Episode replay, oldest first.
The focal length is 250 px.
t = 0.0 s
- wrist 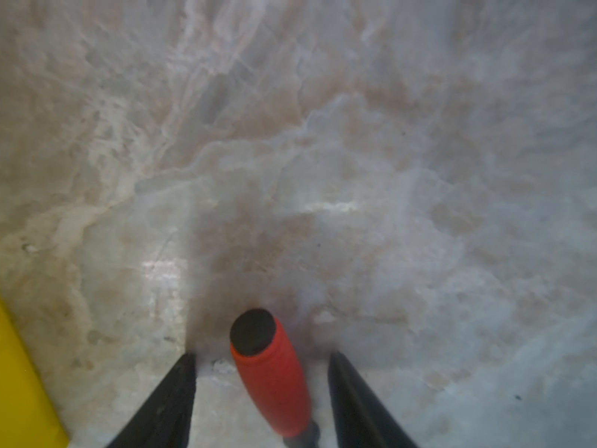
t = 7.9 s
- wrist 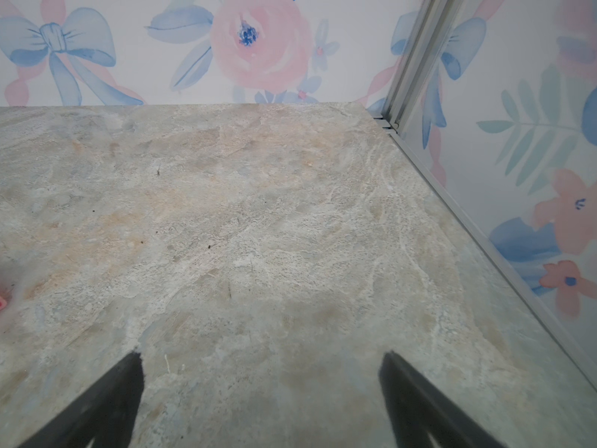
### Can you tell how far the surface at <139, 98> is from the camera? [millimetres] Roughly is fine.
Approximately 355mm

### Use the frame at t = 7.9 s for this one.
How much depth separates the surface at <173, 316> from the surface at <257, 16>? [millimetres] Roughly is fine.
Approximately 162mm

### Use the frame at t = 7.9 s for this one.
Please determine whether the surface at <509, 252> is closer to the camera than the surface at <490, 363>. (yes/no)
No

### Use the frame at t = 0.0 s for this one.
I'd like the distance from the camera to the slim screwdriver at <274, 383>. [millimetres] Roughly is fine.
Approximately 76mm

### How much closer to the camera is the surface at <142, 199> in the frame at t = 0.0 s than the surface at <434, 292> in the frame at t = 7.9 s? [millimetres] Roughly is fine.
156mm

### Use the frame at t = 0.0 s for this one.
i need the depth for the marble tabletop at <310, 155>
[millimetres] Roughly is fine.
Approximately 73mm

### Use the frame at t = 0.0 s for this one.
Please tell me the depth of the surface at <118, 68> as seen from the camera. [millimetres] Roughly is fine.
Approximately 57mm

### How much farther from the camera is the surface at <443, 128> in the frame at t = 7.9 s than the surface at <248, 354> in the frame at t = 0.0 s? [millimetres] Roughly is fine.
321mm

